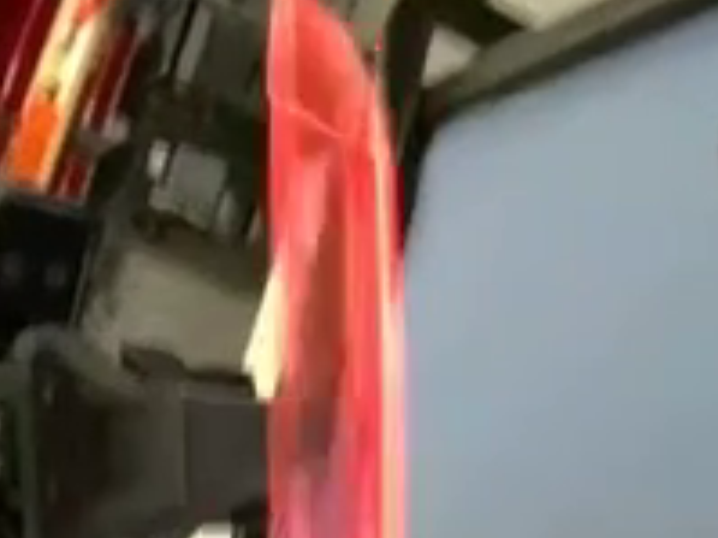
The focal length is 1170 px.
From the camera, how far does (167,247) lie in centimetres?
311.5

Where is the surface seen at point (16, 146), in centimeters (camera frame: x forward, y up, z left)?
(320.6, 33.7, 94.7)

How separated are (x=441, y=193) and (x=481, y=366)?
0.136 metres

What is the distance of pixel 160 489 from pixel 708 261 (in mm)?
256

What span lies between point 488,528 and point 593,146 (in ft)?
0.597

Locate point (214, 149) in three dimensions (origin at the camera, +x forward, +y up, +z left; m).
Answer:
(2.953, 0.290, 0.365)

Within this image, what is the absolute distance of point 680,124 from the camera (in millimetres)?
515

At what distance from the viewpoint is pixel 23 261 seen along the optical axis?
1.097 feet

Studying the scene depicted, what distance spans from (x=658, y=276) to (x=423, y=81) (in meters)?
0.258

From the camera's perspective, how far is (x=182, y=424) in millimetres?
291

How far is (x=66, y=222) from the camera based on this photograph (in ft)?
1.131

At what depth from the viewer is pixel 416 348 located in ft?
2.054

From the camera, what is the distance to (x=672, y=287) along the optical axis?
47.6 centimetres

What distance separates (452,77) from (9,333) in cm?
39.8

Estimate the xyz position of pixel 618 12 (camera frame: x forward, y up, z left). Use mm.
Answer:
(567, 113, -114)

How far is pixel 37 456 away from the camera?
28.2 cm

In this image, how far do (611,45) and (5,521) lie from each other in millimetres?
391

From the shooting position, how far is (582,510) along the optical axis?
46.3cm
